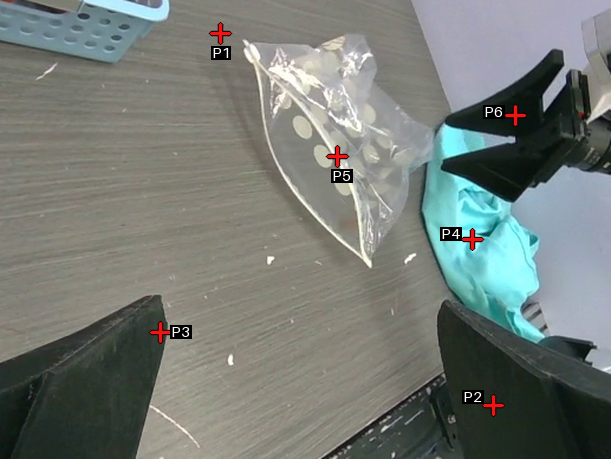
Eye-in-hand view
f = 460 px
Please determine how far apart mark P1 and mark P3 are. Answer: 0.437 metres
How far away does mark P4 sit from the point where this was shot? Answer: 0.708 metres
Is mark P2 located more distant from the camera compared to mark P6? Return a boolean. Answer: false
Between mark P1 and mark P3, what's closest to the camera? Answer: mark P3
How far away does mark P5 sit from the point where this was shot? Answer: 0.481 metres
